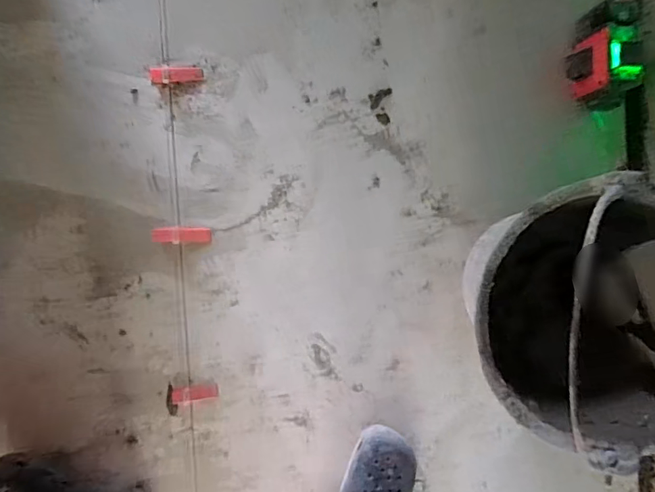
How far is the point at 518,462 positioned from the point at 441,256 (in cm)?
38.2

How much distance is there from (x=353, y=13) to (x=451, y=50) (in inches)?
6.70

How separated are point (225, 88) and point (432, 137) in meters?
0.350

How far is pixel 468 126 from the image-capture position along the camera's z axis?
30.56 inches

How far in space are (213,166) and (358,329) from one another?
14.29 inches

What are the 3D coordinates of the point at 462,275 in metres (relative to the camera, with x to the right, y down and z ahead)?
(0.225, 0.047, 0.784)

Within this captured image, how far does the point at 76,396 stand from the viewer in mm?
823

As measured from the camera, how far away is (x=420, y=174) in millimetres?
770

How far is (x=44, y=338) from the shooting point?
81.6cm

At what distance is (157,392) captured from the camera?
825 millimetres

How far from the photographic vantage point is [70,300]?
808 millimetres

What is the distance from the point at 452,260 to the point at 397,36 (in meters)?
0.377

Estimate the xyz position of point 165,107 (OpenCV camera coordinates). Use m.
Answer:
(-0.266, -0.229, 0.774)

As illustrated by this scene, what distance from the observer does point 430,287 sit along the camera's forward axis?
793 millimetres

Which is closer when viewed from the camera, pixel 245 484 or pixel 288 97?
pixel 288 97

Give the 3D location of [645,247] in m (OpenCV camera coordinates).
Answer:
(0.322, 0.001, 0.468)

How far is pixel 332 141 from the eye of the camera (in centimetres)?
77.2

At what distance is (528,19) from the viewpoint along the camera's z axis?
2.464 feet

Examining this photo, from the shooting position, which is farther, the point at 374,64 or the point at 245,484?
the point at 245,484

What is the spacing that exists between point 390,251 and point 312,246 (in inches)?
5.13
